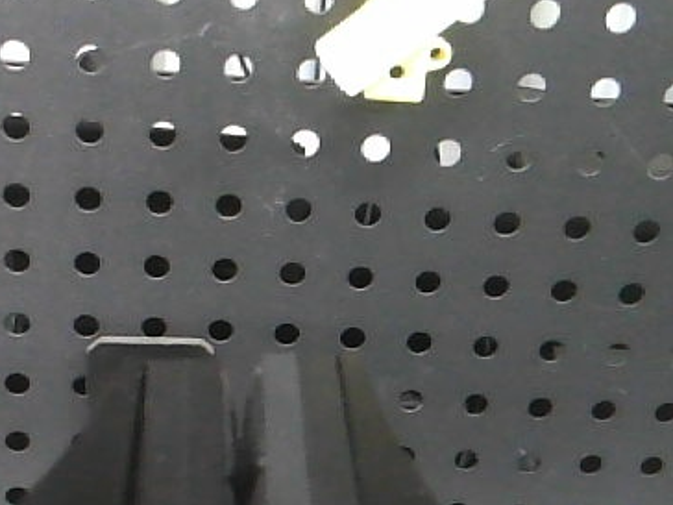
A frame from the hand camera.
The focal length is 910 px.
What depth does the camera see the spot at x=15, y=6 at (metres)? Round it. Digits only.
0.18
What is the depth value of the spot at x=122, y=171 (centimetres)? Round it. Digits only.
20
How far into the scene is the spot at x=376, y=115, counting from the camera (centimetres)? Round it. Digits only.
20
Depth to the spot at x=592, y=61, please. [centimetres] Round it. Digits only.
20
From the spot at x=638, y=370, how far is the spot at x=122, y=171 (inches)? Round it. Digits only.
5
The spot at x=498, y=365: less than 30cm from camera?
yep
